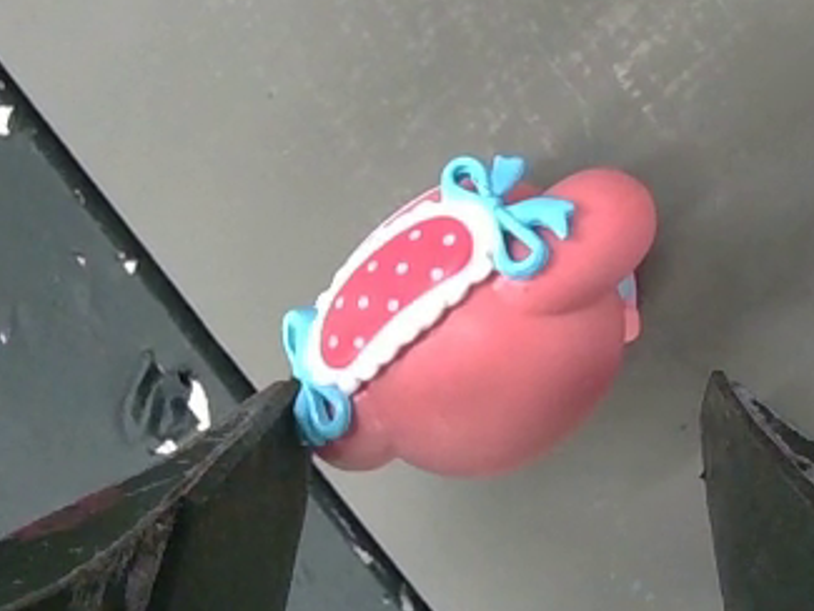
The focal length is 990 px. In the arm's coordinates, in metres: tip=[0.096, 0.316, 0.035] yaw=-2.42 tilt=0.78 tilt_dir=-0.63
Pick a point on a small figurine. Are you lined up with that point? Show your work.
Small figurine: pixel (464, 341)
Going straight down, the gripper lands at: (508, 401)
Error right in the image ≈ 0.000 m
Error up in the image ≈ 0.013 m
Image right, in the arm's axes = (cos(yaw), sin(yaw)) = (cos(-2.42), sin(-2.42)) = (-0.751, -0.661)
Image up, in the arm's axes = (-sin(yaw), cos(yaw)) = (0.661, -0.751)
Move = error right × image right + error up × image up = 0.000 × (-0.751, -0.661) + 0.013 × (0.661, -0.751) = (0.009, -0.010) m
New position = tip + move = (0.096, 0.316) + (0.009, -0.010) = (0.105, 0.306) m
Length of the move = √(0.009² + (-0.010)²) = 0.013 m
Lined up (within 0.02 m)? 0.013 < 0.02, so yes
